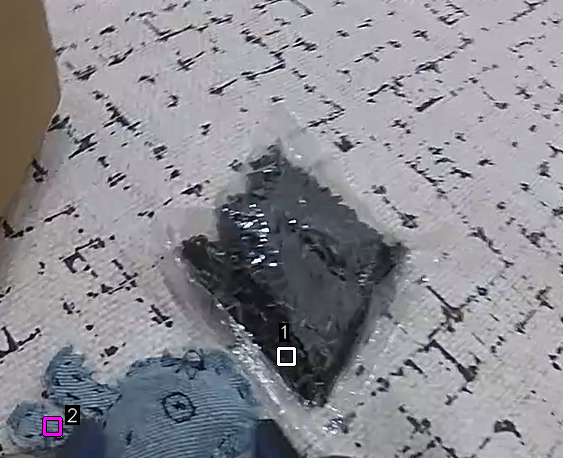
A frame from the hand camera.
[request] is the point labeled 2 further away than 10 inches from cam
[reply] No
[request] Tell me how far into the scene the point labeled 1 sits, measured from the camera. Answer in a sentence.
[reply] Relative to the camera, the point labeled 1 sits at a depth of 7.0 inches.
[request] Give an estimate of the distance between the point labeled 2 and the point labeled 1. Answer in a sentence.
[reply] A string stretched from the point labeled 2 to the point labeled 1 would measure 2.8 inches.
